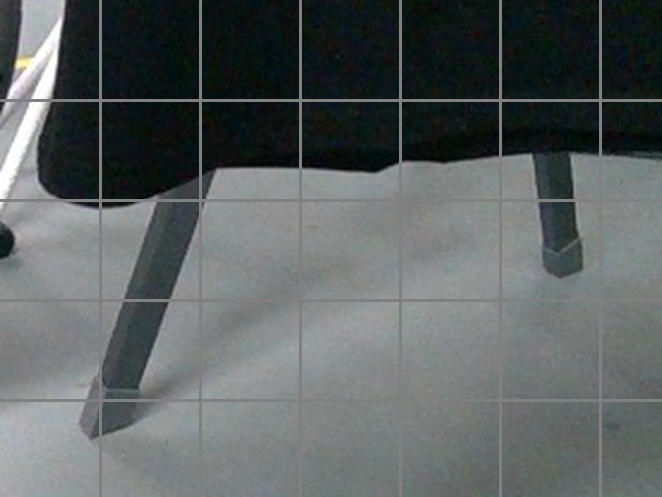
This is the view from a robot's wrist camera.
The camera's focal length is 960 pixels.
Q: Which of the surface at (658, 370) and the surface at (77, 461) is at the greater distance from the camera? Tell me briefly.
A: Probably the surface at (658, 370).
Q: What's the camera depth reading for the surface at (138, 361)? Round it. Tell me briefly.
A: Maybe 91 cm.
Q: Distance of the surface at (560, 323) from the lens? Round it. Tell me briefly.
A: Approximately 127 cm.
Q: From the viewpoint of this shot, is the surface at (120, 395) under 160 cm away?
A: Yes.
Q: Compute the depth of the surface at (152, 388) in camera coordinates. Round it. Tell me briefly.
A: About 104 cm.
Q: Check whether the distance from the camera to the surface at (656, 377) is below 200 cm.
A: Yes.
